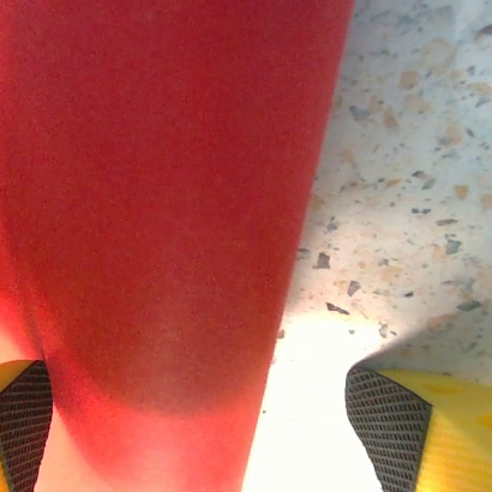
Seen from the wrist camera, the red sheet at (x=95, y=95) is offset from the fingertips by 17 millimeters left.
